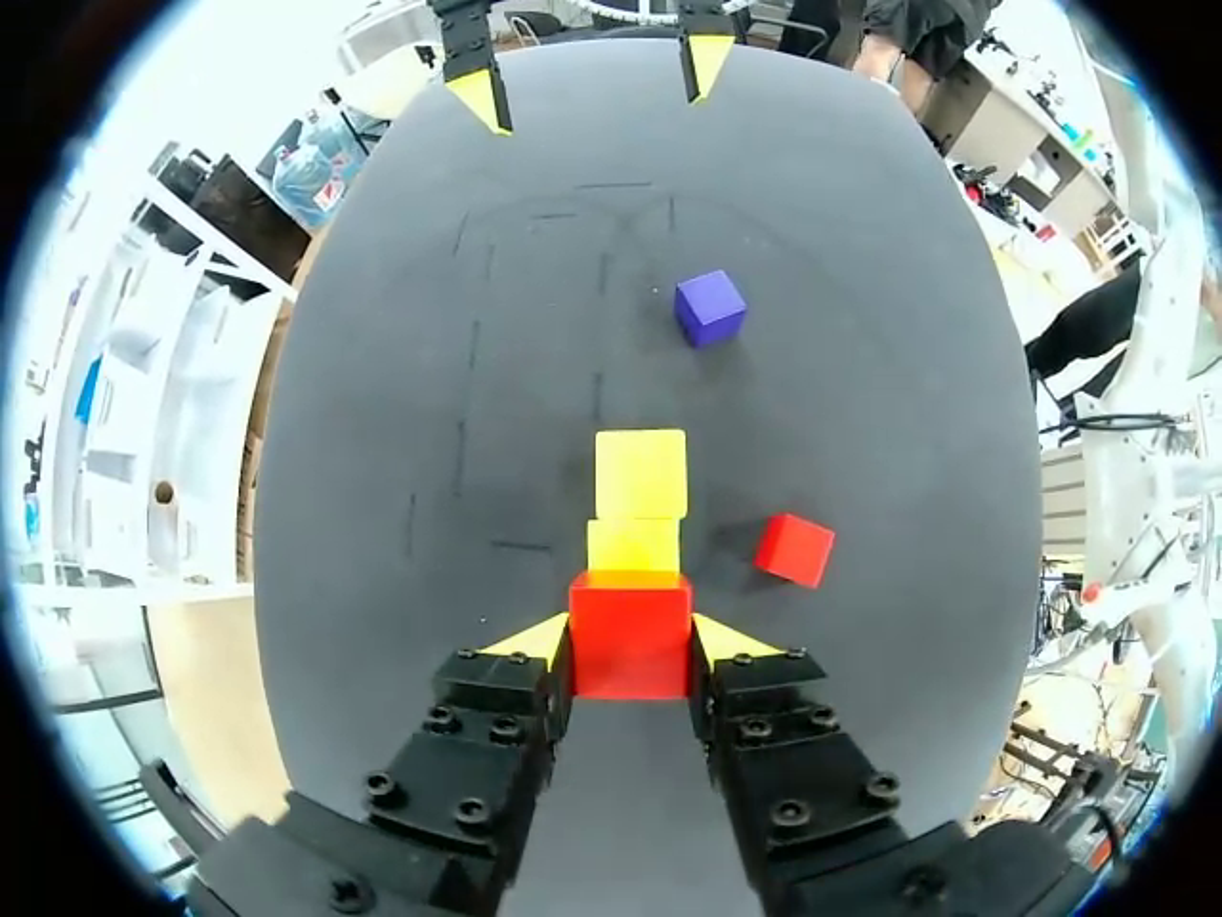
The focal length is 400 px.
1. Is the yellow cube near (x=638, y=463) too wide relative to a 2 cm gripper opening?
Yes
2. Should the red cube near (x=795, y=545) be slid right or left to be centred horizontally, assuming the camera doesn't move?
Left
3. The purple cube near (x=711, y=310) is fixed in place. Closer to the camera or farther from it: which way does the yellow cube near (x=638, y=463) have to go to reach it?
Farther
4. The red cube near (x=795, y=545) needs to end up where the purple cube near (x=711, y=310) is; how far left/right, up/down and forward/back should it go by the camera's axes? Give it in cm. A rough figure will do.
Left by 4 cm, up by 13 cm, forward by 2 cm
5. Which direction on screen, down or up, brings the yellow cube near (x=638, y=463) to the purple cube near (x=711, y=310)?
Up
